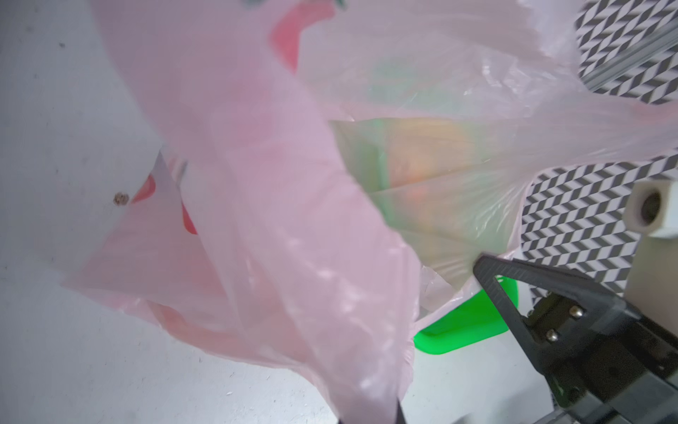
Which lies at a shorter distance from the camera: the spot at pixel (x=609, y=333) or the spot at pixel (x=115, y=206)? the spot at pixel (x=609, y=333)
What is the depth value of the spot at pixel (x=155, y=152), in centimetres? 25.1 centimeters
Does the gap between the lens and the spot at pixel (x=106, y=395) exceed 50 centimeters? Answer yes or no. no
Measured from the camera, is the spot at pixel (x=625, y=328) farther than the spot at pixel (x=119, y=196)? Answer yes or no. no
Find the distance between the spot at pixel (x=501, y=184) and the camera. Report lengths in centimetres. 17.4 centimeters
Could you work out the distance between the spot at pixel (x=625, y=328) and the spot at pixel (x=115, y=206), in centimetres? 39.7 centimeters
